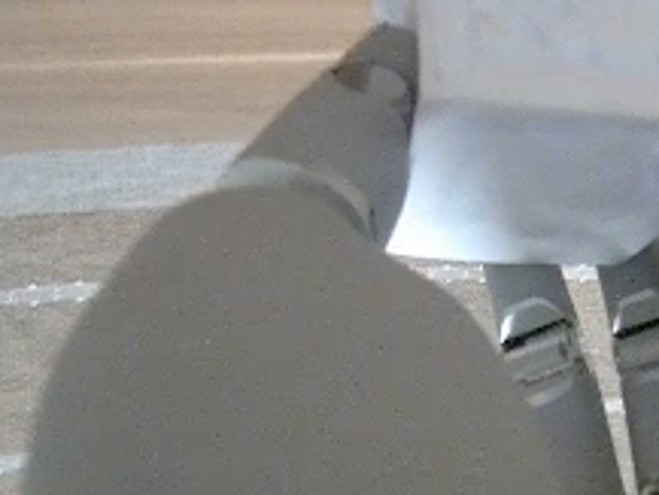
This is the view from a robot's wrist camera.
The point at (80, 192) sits 52 cm from the camera.
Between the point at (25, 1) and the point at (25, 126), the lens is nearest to the point at (25, 1).
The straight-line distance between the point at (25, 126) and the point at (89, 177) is 6 cm.
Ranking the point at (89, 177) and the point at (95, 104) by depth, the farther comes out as the point at (89, 177).
